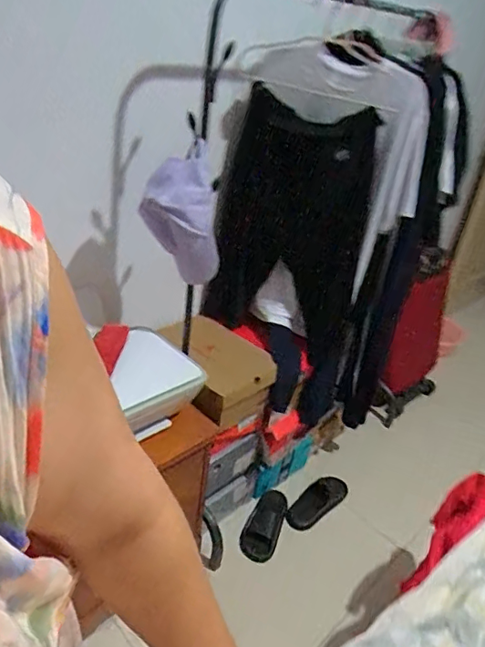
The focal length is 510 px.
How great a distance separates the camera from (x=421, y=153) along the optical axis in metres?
1.426

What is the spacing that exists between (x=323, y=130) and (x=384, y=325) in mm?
660

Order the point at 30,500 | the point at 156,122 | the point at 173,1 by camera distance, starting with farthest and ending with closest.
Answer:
the point at 156,122 > the point at 173,1 > the point at 30,500

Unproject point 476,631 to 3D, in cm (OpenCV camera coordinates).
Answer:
(35.3, 46.4, 76.4)

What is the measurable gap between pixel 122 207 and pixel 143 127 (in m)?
0.197

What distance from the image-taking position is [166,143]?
1081mm

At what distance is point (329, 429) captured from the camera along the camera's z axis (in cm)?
177.7

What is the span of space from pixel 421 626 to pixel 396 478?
1.074m

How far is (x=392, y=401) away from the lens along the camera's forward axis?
1992mm

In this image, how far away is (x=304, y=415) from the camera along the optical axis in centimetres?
161.2

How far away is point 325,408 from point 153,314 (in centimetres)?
69.0

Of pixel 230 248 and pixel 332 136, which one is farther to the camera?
pixel 230 248

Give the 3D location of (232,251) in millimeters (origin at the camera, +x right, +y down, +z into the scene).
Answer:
(-36, -244, 1731)

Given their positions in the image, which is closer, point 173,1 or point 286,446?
point 173,1

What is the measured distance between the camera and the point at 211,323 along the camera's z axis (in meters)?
1.533

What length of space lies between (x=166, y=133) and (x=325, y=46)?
481 millimetres

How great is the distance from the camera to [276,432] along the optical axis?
1.529 m

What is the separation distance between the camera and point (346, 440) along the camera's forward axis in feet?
6.180

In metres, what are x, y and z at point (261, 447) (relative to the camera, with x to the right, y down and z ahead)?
(0.056, 0.373, 1.520)

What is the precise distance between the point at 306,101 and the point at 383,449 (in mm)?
1233

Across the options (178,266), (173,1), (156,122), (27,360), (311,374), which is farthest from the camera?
(311,374)

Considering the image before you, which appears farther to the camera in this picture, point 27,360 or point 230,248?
point 230,248

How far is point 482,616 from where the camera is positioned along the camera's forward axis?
786 millimetres
